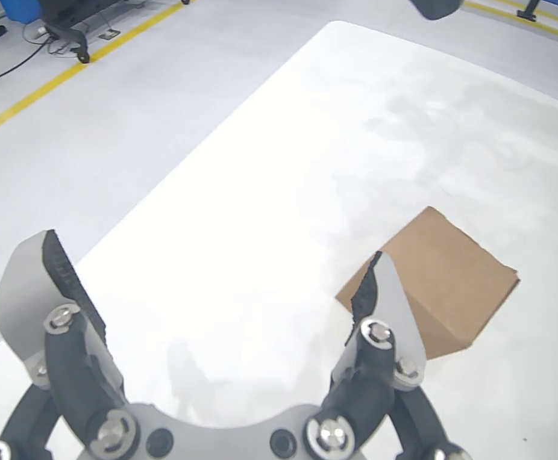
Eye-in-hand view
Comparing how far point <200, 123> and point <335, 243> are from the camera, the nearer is point <335, 243>.
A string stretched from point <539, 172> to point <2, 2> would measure 326.2 cm.
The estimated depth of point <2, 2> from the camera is 177.0 cm.
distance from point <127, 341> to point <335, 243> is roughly 22.6 cm
